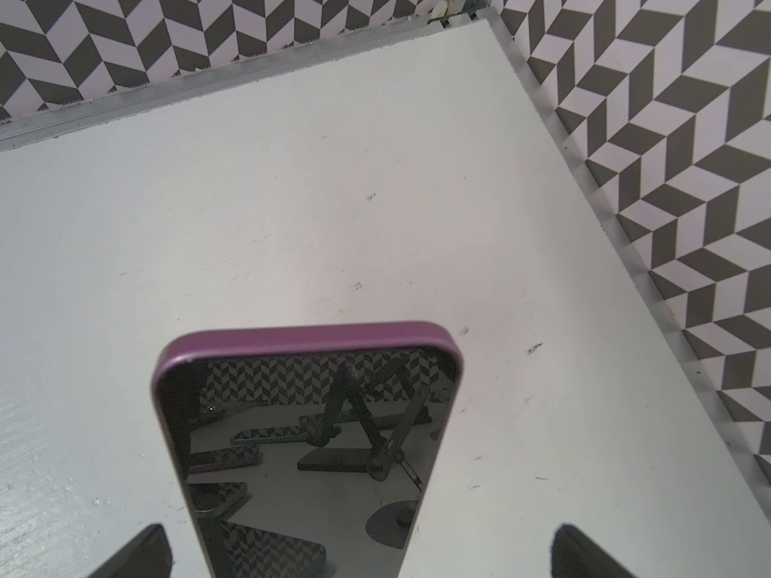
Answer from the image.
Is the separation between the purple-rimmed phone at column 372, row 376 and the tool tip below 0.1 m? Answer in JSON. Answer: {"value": true}
